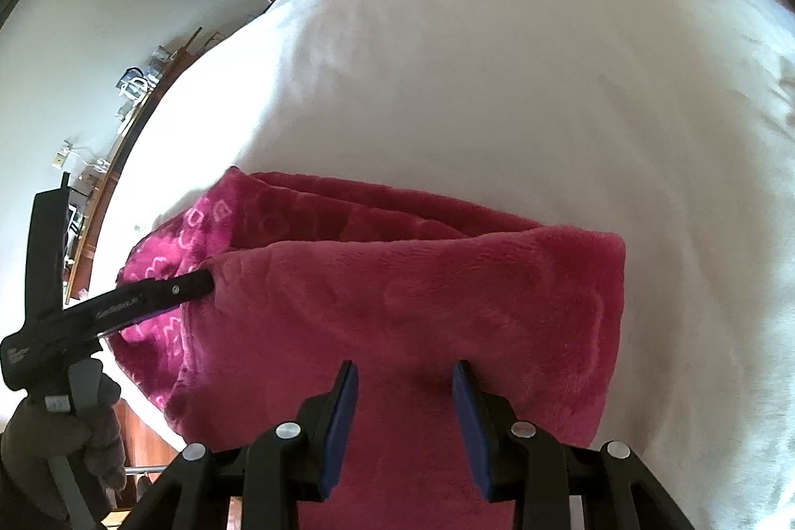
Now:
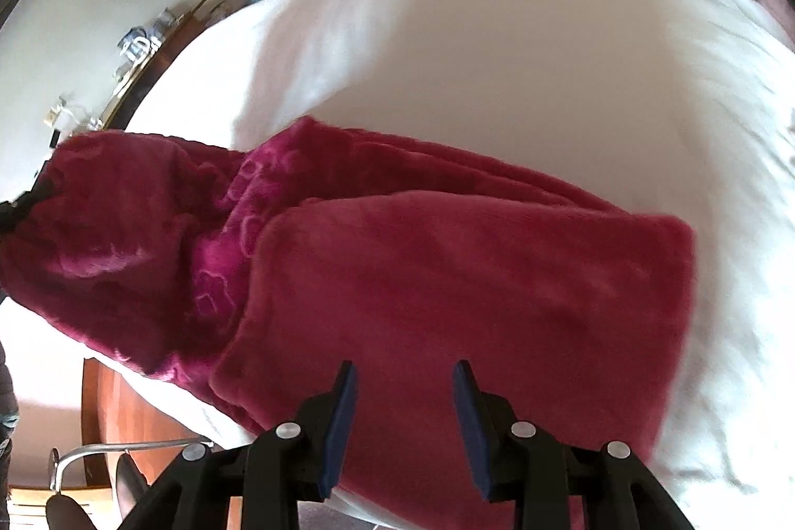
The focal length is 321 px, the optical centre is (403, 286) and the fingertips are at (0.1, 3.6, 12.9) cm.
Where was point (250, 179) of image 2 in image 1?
[194, 229]
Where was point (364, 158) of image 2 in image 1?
[266, 203]
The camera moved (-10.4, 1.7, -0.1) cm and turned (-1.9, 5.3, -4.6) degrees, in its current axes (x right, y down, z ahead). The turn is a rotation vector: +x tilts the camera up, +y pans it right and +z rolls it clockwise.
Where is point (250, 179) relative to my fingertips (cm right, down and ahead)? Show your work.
Same point in image 1: (194, 229)
Lens distortion: too large to triangulate
Depth ≈ 25.5 cm
Right of the camera ≈ -13.9 cm
Down from the camera ≈ -9.6 cm
From the fingertips = (right, down, depth) − fingertips = (-13.9, -9.6, 25.5) − (0.1, 3.6, 12.9) = (-14.0, -13.2, 12.6) cm
Between the fingers? no
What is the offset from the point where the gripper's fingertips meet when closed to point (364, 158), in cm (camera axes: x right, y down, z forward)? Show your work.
Same point in image 1: (266, 203)
Lens distortion: too large to triangulate
Depth ≈ 22.2 cm
Right of the camera ≈ -2.9 cm
Down from the camera ≈ -9.4 cm
From the fingertips = (right, down, depth) − fingertips = (-2.9, -9.4, 22.2) − (0.1, 3.6, 12.9) = (-3.0, -13.0, 9.3) cm
Between the fingers? no
